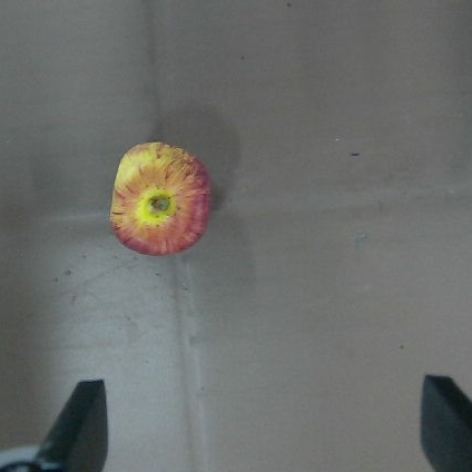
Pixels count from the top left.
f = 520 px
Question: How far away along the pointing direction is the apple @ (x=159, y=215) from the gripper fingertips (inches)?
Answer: 5.8 inches in the pointing direction.

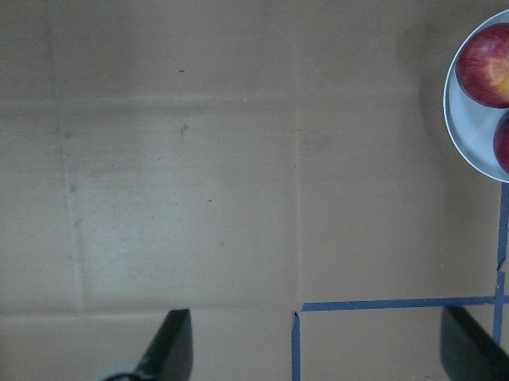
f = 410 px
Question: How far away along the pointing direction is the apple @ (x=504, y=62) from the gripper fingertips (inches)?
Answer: 8.9 inches in the pointing direction.

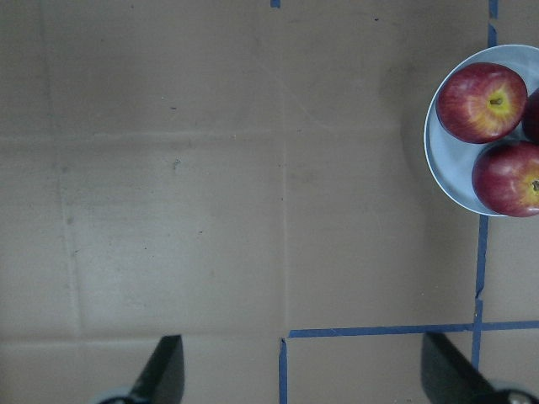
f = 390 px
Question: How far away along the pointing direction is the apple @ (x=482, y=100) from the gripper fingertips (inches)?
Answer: 8.9 inches in the pointing direction.

